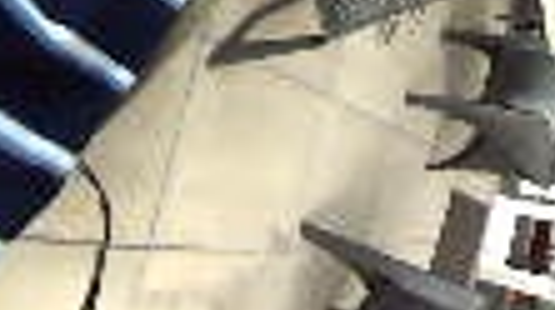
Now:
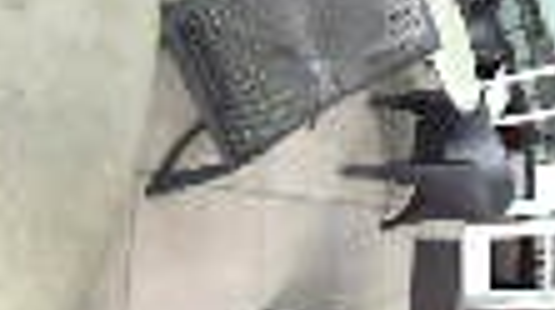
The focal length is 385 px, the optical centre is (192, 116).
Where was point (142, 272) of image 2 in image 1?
[188, 150]
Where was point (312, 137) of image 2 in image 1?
[384, 52]
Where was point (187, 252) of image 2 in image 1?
[238, 139]
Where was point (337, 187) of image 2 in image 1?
[394, 111]
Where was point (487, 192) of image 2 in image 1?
[549, 152]
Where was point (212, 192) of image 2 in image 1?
[277, 79]
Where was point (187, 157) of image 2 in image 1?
[260, 31]
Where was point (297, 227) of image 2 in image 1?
[348, 142]
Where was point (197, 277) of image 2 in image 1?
[243, 169]
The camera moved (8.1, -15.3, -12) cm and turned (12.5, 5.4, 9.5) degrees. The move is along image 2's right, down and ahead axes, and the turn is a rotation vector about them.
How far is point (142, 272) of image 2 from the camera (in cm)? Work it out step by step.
In image 1: (188, 150)
Lens distortion: too large to triangulate
Depth ~ 113.4 cm
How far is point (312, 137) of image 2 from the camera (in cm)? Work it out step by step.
In image 1: (384, 52)
Lens distortion: too large to triangulate
Depth ~ 182.0 cm
